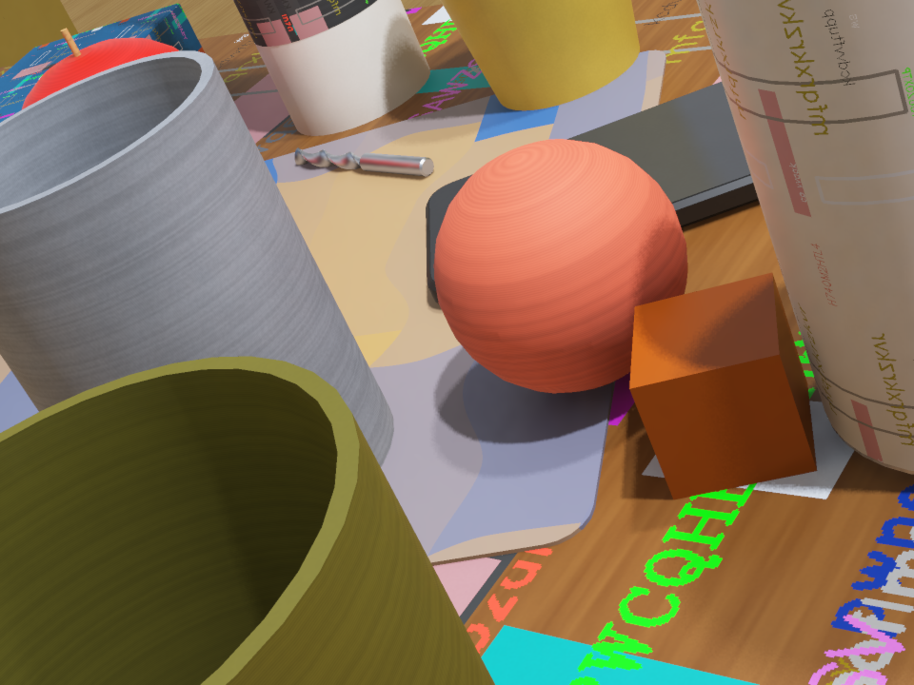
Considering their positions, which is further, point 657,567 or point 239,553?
point 657,567

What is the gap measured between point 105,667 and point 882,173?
0.153m

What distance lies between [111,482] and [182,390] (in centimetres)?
2.3

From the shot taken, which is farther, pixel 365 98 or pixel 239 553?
pixel 365 98

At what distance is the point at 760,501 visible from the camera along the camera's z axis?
0.284m

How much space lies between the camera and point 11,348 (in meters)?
0.309

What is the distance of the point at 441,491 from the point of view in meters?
0.327

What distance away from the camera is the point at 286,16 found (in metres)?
0.526

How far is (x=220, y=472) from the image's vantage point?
0.223 m

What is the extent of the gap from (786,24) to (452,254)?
11.2cm

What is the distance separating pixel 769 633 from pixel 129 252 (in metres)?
0.148

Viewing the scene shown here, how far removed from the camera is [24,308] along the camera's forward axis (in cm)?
29.6

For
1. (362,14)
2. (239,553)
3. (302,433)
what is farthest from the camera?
(362,14)

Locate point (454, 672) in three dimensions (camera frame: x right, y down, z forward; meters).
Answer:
(0.000, 0.043, 0.184)

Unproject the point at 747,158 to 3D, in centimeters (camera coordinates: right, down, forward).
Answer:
(5.3, -3.4, 25.7)

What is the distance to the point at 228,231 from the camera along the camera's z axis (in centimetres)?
30.3

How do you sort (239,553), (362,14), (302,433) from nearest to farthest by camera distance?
(302,433)
(239,553)
(362,14)

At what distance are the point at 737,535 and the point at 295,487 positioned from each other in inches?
4.01

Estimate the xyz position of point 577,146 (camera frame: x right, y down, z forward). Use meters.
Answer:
(0.027, -0.045, 0.317)

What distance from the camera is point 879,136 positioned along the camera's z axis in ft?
0.738

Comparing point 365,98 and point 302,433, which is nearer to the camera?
point 302,433

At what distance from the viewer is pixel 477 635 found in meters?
0.283

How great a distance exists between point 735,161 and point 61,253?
7.45 inches
